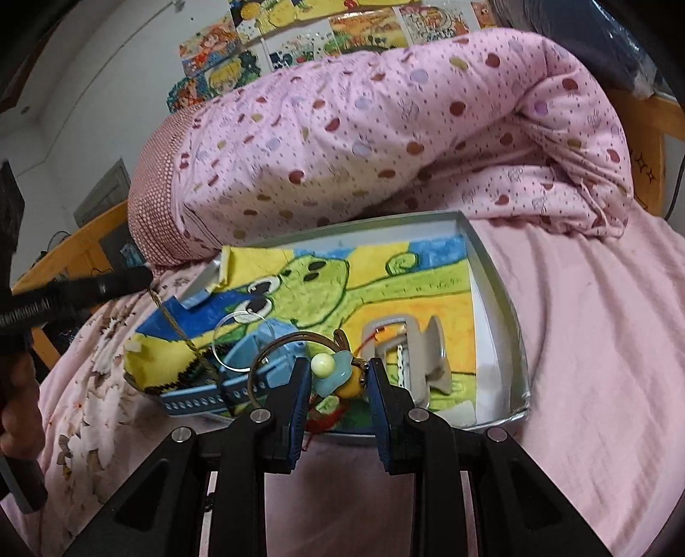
Operator: Camera distance of the spot at (431, 351)?
[A] 137 mm
[B] 69 mm
[C] 272 mm
Robot: A
Operator: Depth comparison between the spot at (503, 235) and the spot at (468, 420): which is farther?
[A] the spot at (503, 235)
[B] the spot at (468, 420)
Robot: A
Operator: Looking at this photo, what's the depth of the spot at (538, 402)?
[A] 109 mm
[B] 155 mm
[C] 219 mm
Robot: A
Operator: How far is the spot at (455, 342) from where the picture was taken?
[A] 176 mm
[B] 763 mm
[C] 1592 mm
[D] 366 mm
Robot: A
Operator: Range to the spot at (378, 351)?
[A] 156 mm
[B] 102 mm
[C] 364 mm
[D] 238 mm
Robot: A
Operator: distance camera the spot at (483, 422)
[A] 556 mm
[B] 262 mm
[C] 123 mm
Robot: C
Operator: How far is it from the spot at (455, 342) over to the spot at (538, 402)?
[A] 38 mm
[B] 77 mm
Robot: B
Operator: Distance, the spot at (378, 351) to the spot at (503, 235)?
[A] 594 mm
[B] 355 mm
[C] 127 mm
[D] 212 mm
Robot: D
